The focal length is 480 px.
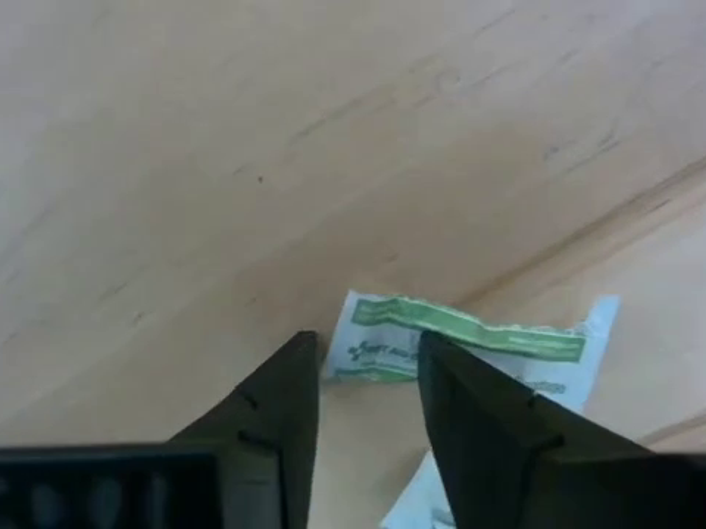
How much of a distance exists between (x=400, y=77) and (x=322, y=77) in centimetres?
1.5

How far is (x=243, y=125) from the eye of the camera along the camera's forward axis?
9.4 centimetres

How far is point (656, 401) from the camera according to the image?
0.373 feet

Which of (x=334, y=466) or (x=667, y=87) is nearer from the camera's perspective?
(x=667, y=87)

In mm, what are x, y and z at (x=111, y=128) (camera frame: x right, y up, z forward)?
(-49, 28, 94)

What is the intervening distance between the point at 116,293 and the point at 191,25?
2.29 inches

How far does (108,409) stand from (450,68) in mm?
108

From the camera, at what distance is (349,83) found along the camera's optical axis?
3.65 inches

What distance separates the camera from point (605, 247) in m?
0.103

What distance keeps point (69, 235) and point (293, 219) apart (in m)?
0.049

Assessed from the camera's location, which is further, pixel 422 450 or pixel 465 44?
pixel 422 450

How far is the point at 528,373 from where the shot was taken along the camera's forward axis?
0.110m

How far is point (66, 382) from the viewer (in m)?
0.109

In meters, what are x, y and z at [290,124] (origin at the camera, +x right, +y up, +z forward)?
(-0.013, 0.028, 0.095)

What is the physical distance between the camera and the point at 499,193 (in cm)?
9.9

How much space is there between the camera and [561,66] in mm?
93
